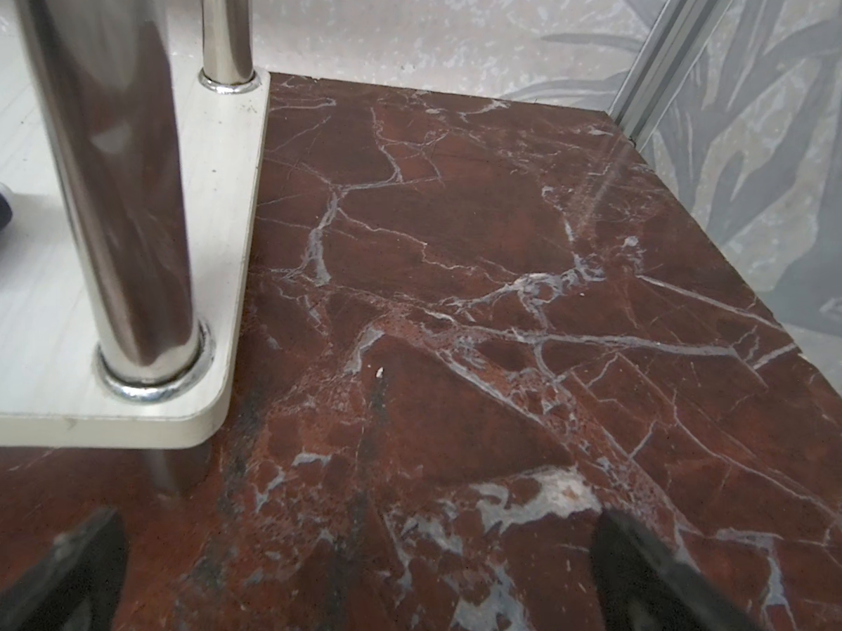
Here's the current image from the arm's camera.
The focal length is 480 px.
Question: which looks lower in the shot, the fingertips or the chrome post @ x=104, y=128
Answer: The fingertips.

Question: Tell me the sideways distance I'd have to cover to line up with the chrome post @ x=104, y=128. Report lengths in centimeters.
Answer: Left: 3.9 cm.

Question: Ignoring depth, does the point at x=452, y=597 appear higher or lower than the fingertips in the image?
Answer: Lower.

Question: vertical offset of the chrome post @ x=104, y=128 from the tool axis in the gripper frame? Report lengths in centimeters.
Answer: Up: 7.1 cm.

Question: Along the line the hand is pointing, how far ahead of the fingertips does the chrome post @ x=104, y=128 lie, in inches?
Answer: 0.6 in.

